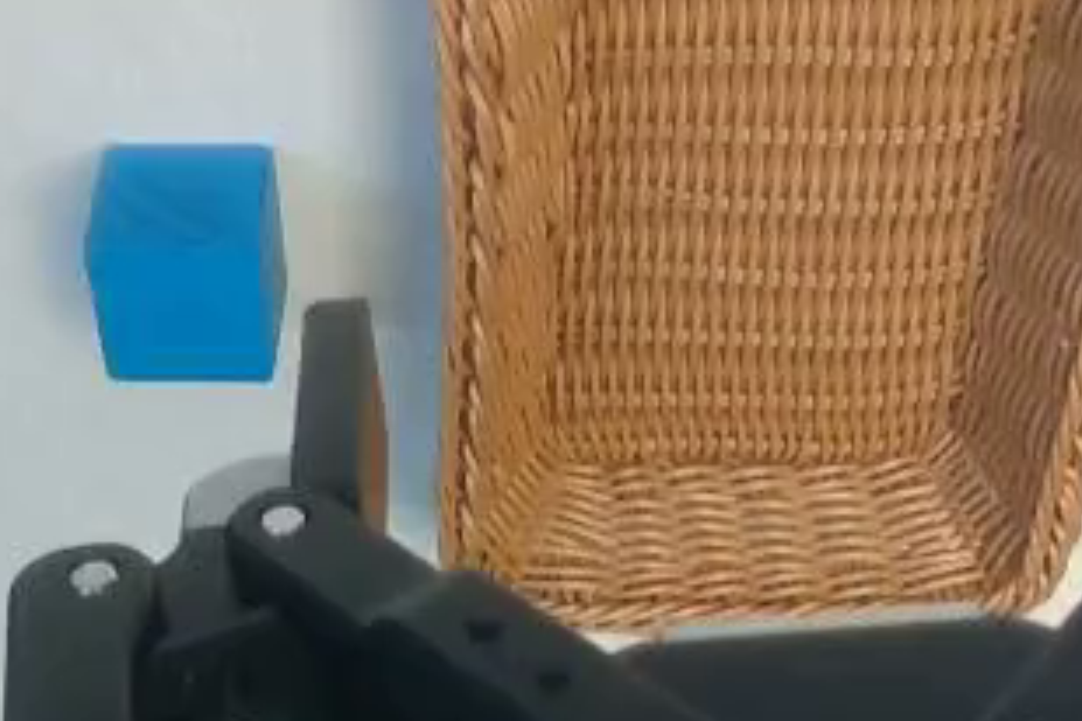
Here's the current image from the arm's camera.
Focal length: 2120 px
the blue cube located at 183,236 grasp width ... 55 mm
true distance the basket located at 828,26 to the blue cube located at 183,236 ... 185 mm
